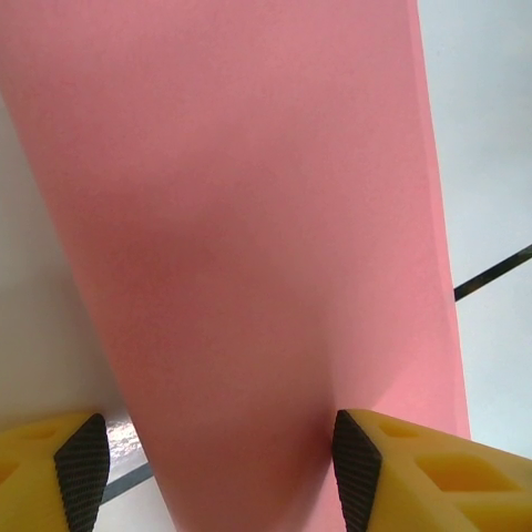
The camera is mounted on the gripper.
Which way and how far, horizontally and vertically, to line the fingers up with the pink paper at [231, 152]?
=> Shift 0.002 m to the right and 0.055 m up.
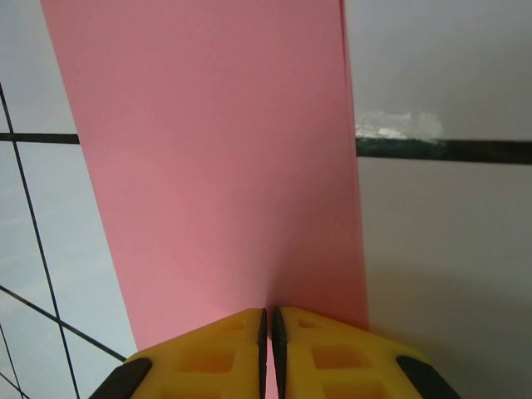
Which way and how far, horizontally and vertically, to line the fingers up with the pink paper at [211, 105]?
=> Shift 0.016 m to the left and 0.057 m up.
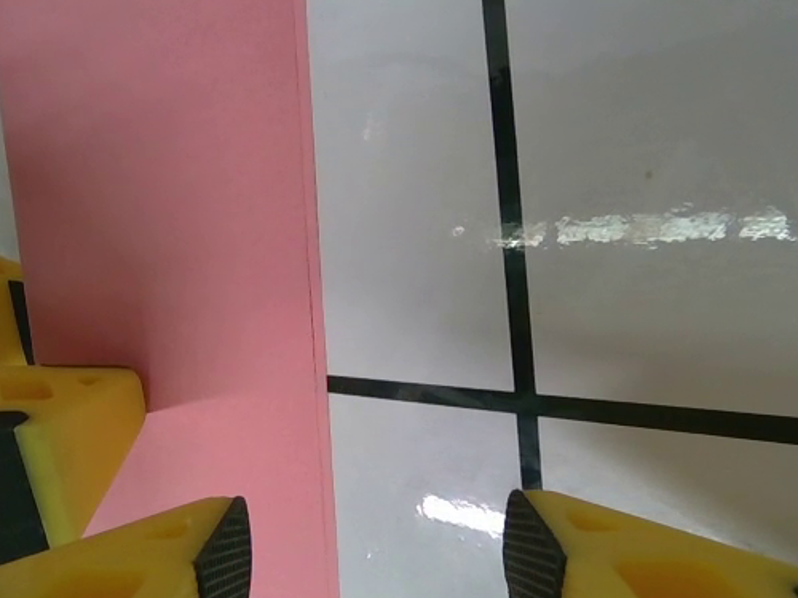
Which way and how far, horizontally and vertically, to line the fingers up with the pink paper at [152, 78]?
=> Shift 0.053 m to the left and 0.051 m up.
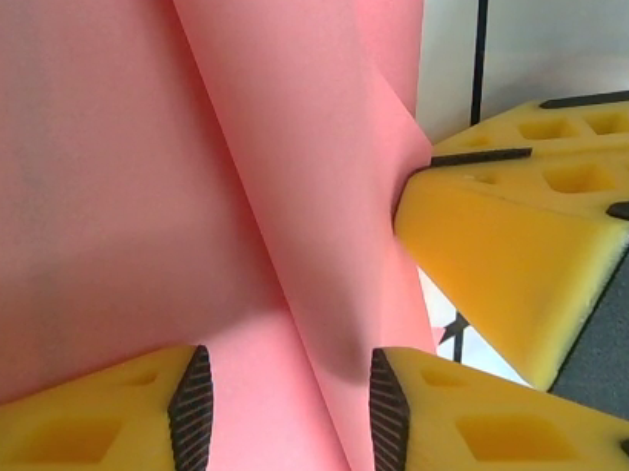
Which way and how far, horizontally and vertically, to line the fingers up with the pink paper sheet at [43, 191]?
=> Shift 0.030 m to the left and 0.035 m up.
